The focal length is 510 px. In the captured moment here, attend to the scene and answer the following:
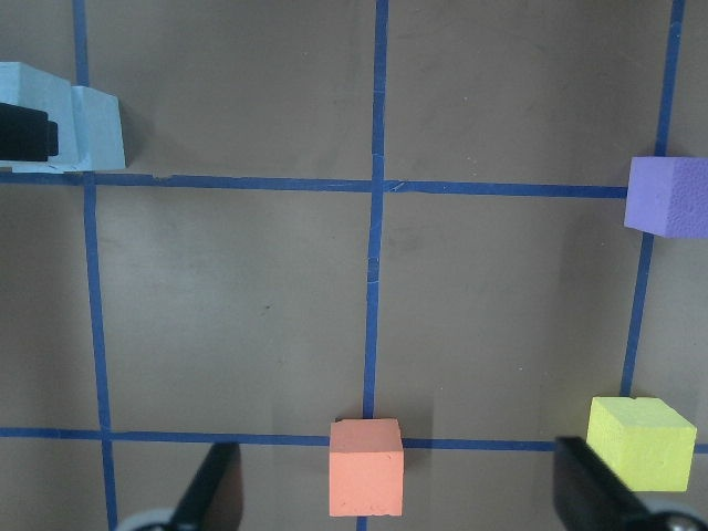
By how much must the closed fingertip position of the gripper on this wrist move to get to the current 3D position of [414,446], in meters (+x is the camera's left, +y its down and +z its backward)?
(-0.042, 0.108, -0.314)

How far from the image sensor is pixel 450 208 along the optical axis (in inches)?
17.22

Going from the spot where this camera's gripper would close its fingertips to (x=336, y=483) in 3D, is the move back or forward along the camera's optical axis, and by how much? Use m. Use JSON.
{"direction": "forward", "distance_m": 0.255}

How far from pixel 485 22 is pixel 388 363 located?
11.66 inches

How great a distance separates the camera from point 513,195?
43.5 centimetres

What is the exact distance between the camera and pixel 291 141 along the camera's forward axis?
0.427 meters

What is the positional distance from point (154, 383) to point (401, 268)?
24.4 centimetres

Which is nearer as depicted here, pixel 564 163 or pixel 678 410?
pixel 564 163

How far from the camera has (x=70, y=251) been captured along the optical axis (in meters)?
0.442

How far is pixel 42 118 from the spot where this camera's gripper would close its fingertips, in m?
0.289

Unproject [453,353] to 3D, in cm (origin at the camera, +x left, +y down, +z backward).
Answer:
(-8.7, 7.7, -46.0)

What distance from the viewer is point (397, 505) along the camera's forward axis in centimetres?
42.0

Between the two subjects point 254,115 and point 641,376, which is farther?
point 641,376

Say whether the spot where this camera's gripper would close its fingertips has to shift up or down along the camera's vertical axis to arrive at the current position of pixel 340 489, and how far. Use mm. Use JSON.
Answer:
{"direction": "down", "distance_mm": 122}

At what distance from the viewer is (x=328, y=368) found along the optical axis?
18.18 inches

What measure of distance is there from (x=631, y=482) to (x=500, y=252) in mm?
214

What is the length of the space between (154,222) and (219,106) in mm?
113

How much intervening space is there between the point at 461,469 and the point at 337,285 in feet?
0.687

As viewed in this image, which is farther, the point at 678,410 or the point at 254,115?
the point at 678,410

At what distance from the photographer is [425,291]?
450 millimetres

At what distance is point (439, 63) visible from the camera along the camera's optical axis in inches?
16.39

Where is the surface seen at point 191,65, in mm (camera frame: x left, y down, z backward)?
(133, -164, -418)

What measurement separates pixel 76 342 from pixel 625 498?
0.461m

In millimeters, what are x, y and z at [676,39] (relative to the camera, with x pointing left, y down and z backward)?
(-259, -184, -412)

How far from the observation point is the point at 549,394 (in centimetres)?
46.7
